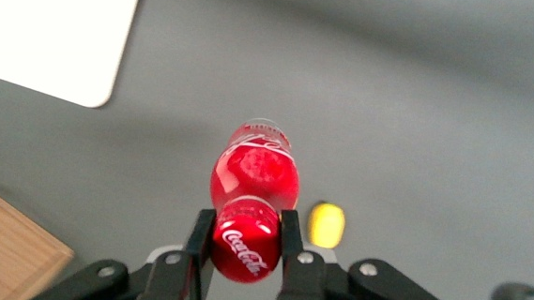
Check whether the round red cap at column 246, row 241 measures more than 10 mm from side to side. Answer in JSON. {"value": true}
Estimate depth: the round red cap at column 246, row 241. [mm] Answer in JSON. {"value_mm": 126}
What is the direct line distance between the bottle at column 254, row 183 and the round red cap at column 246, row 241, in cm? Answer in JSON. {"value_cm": 4.7}
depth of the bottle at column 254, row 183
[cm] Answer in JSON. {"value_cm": 17.2}
